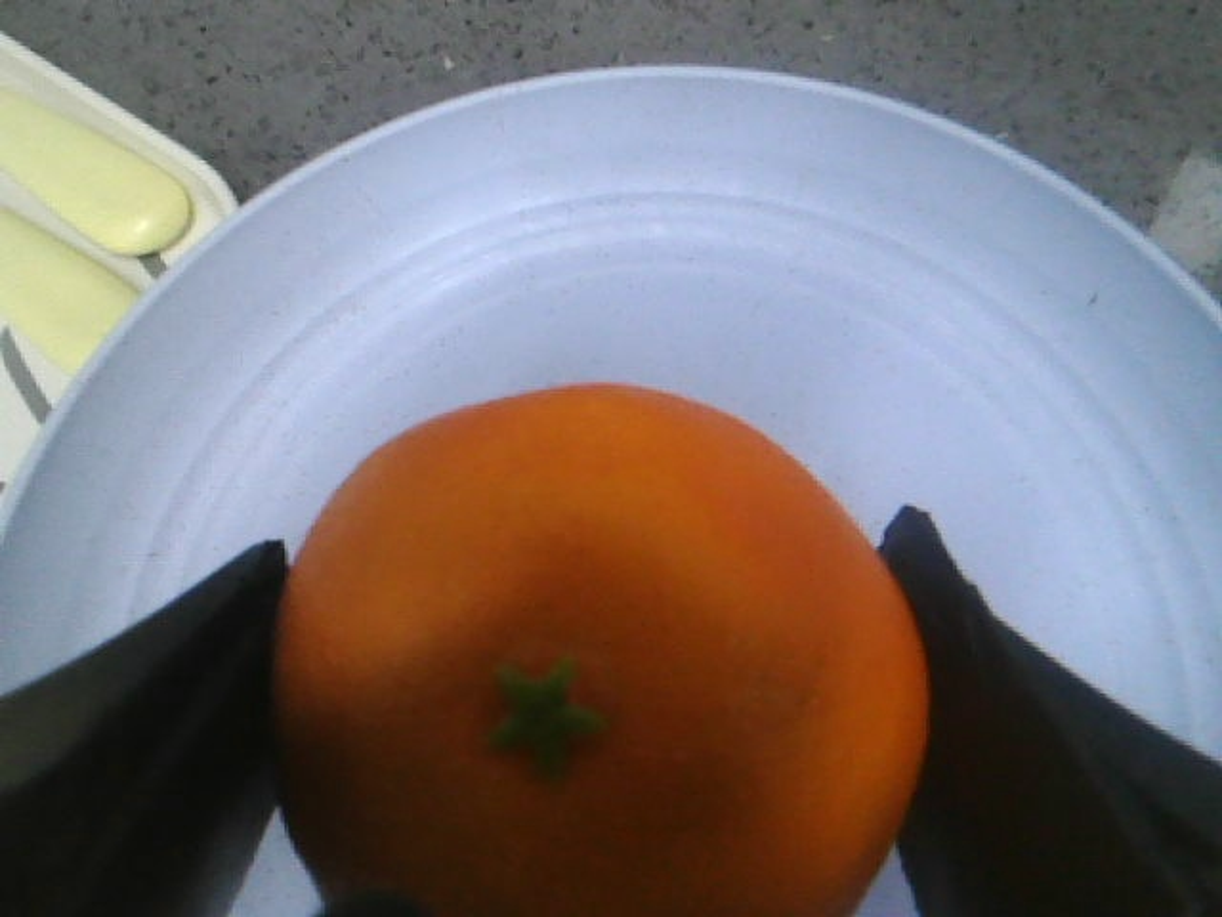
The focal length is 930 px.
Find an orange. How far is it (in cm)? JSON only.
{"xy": [600, 663], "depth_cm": 8.1}
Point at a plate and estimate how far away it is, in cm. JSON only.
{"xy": [804, 256], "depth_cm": 19.1}
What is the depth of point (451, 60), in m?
0.23
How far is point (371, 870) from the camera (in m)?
0.08
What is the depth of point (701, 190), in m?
0.19
